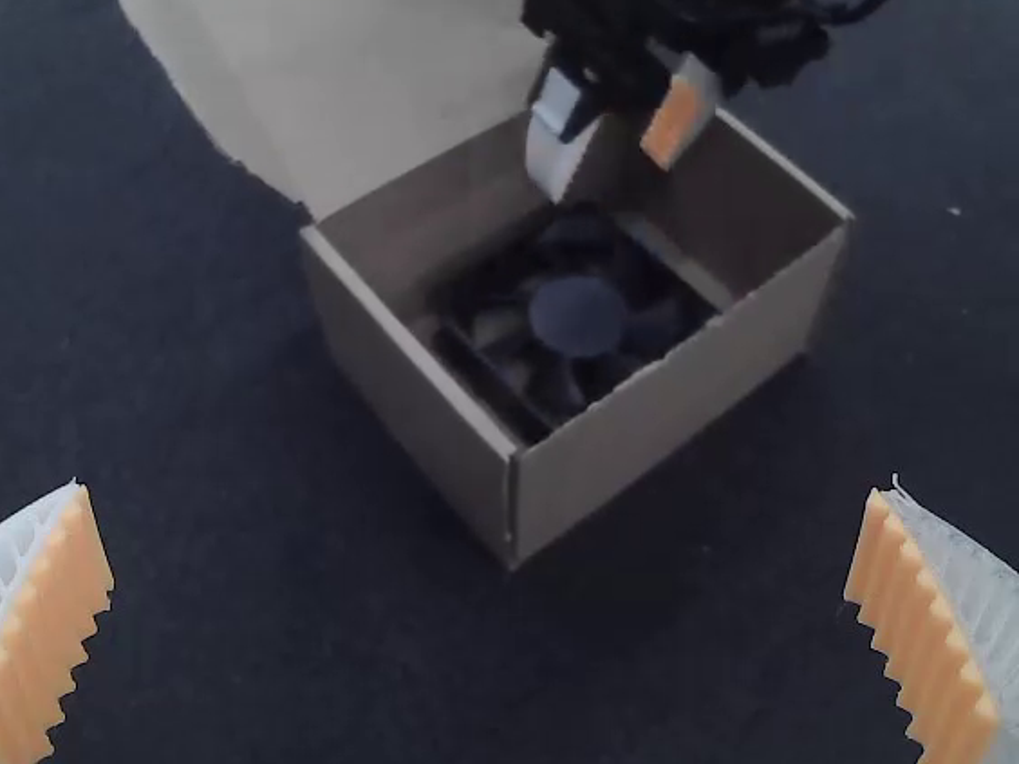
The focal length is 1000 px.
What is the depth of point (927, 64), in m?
0.557
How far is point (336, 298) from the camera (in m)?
0.368
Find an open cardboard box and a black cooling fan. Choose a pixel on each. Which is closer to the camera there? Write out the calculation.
Open cardboard box: at (622, 443), depth ≈ 35.7 cm
Black cooling fan: at (571, 320), depth ≈ 41.1 cm
Comparison: 35.7 < 41.1
Closer: open cardboard box
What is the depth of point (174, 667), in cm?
35.4
